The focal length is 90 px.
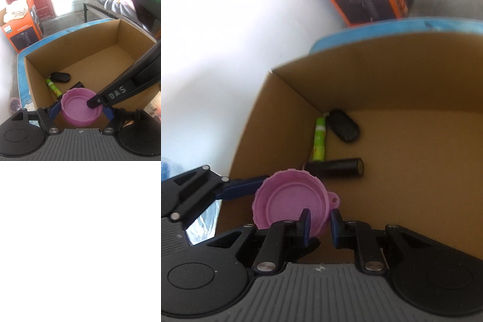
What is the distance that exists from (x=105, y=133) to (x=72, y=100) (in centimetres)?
9.6

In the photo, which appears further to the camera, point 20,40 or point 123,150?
point 20,40

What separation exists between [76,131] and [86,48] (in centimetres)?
24.0

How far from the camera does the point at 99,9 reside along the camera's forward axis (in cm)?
74.0

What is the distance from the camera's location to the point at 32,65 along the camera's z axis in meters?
0.205

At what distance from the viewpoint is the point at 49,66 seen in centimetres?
24.3

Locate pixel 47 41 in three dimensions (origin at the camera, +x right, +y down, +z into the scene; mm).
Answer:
(-149, -173, 369)

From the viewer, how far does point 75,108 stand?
13.8 cm

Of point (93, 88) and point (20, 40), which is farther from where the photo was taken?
point (20, 40)

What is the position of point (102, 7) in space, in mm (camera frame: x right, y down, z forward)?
(199, -666, 642)

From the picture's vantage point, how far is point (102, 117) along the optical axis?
0.203m

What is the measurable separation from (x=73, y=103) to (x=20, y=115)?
0.084 metres

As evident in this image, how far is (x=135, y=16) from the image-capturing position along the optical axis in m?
0.389

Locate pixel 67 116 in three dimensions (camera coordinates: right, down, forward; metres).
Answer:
(-0.017, 0.048, 0.118)

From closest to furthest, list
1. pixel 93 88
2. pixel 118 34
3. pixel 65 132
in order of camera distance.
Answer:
1. pixel 65 132
2. pixel 93 88
3. pixel 118 34

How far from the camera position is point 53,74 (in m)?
0.264

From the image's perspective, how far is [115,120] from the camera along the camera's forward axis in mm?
74

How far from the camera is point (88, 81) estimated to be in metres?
0.254

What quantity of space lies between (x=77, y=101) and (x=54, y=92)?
4.32 inches

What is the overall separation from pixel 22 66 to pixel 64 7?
5.684ft

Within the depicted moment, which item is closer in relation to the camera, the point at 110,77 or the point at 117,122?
the point at 117,122

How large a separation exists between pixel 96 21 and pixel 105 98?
0.476 m

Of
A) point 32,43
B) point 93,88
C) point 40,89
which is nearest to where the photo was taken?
point 40,89
